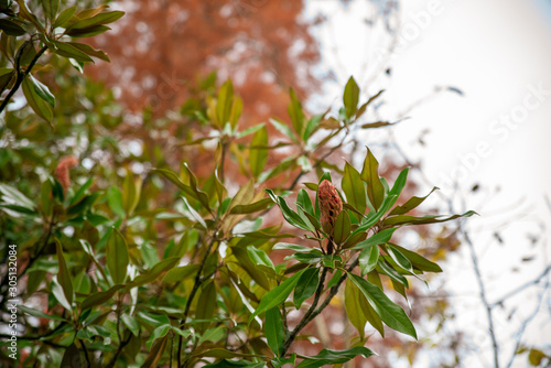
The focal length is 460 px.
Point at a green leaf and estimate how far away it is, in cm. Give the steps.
Pixel: (423, 219)
Opposite edges: (382, 222), (476, 214)
Size in the image = √((476 - 382)² + (222 - 214)²) = 94 px
True size ≈ 15.1 cm
Depth = focal length × true size / size in the image = 460 × 15.1 / 94 = 73.9 cm
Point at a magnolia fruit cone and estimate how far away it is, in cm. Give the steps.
Pixel: (328, 206)
Opposite edges: (327, 181), (331, 236)
Size in the image = √((331 - 327)² + (236 - 181)²) = 55 px
True size ≈ 8.6 cm
Depth = focal length × true size / size in the image = 460 × 8.6 / 55 = 71.9 cm
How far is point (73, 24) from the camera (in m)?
0.853
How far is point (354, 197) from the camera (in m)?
0.810
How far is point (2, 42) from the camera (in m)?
0.853
